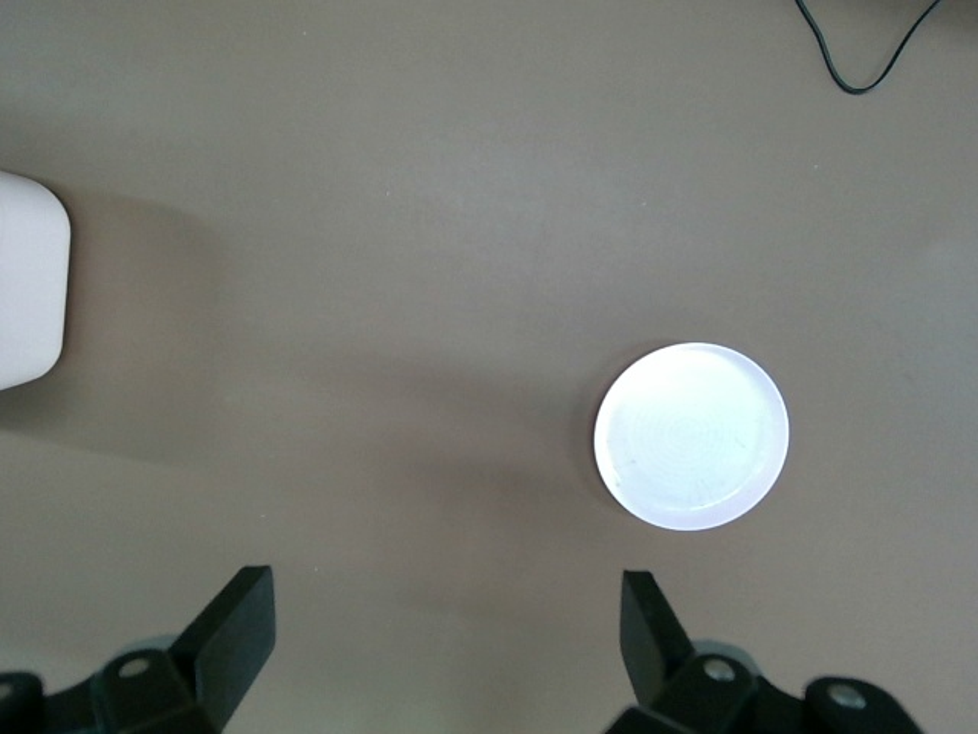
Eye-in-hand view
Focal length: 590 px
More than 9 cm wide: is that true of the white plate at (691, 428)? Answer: yes
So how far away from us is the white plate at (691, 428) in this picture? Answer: 0.584 m
